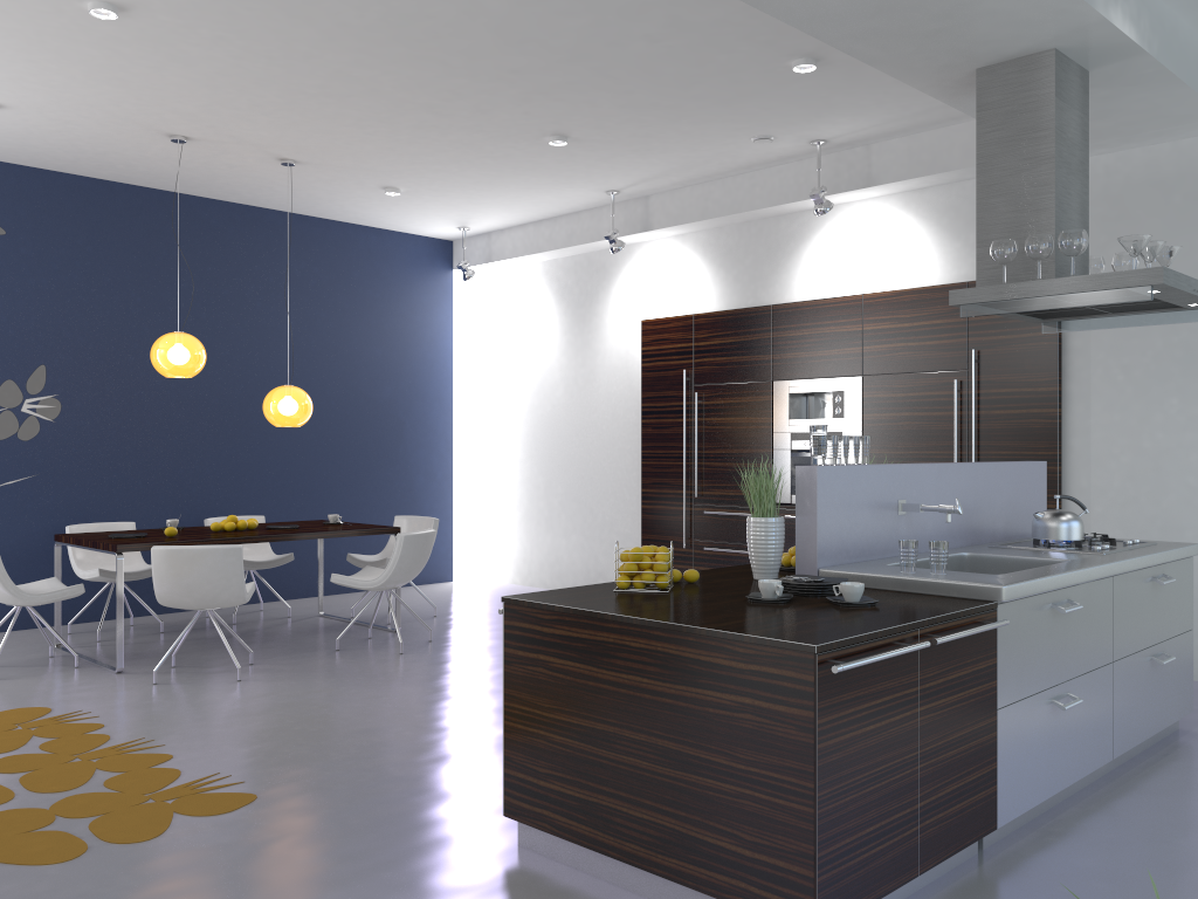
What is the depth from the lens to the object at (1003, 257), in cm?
476.4
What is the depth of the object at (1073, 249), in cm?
455.0
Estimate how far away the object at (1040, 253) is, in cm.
465.4
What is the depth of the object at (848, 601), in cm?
343.4
